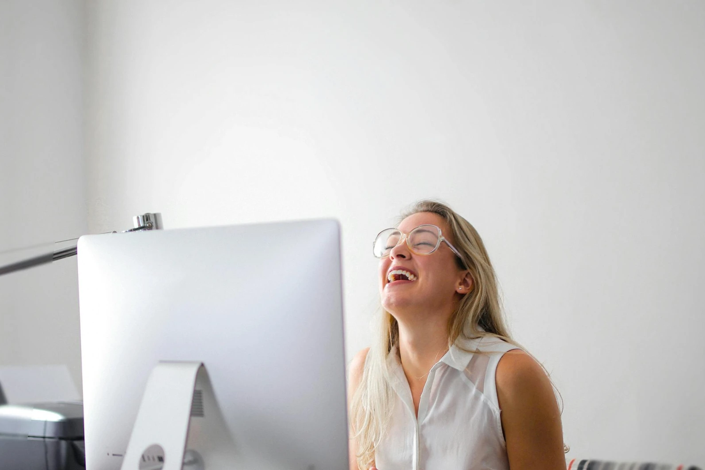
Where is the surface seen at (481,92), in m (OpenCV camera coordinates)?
(0.41, -0.45, 2.93)

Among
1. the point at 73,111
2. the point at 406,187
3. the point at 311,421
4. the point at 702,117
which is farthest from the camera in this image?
the point at 73,111

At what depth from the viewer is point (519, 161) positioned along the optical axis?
2.83 metres

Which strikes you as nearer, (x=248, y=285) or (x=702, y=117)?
(x=248, y=285)

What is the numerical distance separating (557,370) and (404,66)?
1130mm

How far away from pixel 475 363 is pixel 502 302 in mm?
892

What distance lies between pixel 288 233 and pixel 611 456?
5.56 ft

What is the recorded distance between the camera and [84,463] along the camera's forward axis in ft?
8.18

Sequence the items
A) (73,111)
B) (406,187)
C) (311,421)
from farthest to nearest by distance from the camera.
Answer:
(73,111), (406,187), (311,421)

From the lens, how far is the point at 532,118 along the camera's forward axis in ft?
9.26

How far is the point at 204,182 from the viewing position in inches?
141

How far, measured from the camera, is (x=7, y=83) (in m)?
3.60

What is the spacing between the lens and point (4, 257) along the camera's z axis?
3453mm

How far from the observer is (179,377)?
4.29 feet

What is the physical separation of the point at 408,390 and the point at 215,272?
79 cm

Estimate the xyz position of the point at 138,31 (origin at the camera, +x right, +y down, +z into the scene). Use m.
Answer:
(-0.89, -0.85, 3.82)

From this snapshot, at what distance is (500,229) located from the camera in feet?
9.35

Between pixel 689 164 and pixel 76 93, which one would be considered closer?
pixel 689 164

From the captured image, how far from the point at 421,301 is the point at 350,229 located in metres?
1.16

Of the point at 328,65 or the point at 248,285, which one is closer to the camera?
the point at 248,285

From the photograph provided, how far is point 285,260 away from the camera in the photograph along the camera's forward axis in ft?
4.16

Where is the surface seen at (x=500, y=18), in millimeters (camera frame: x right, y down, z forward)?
(463, -677, 2905)

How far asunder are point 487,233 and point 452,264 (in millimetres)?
830
